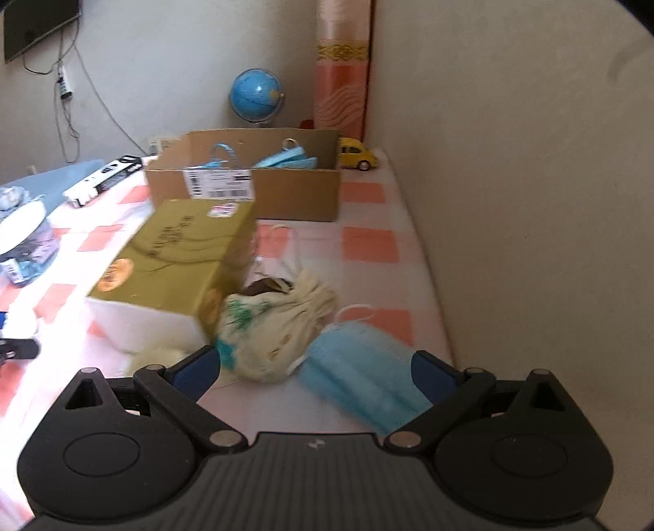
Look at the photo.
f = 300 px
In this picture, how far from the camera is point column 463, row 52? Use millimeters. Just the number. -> 182
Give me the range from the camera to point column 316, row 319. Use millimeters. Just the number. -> 213
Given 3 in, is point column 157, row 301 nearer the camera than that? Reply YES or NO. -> NO
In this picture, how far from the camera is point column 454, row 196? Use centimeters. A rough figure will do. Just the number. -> 23
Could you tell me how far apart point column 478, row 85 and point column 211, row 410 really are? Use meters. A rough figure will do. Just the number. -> 0.30
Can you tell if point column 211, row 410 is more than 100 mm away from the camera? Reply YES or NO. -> YES
